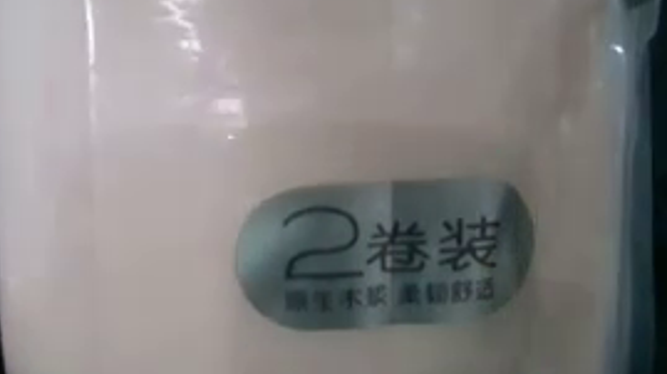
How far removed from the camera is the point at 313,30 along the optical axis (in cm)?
7.1

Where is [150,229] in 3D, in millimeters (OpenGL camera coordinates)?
(-17, -4, -74)

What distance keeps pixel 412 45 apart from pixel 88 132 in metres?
0.030

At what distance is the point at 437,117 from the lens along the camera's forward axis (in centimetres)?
7.4

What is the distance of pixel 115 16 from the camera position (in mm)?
71

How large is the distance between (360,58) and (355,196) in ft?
0.040

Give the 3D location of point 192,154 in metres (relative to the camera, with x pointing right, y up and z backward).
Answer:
(-0.013, 0.003, -0.073)

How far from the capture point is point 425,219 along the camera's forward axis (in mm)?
75

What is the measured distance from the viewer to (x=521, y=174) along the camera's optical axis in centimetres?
7.7

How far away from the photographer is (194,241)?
0.074 meters

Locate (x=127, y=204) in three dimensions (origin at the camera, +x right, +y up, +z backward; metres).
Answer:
(-0.019, -0.002, -0.074)

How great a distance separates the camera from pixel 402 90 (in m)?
0.073

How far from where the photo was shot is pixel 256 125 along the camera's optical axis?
72 mm

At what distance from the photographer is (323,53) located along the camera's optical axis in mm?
72
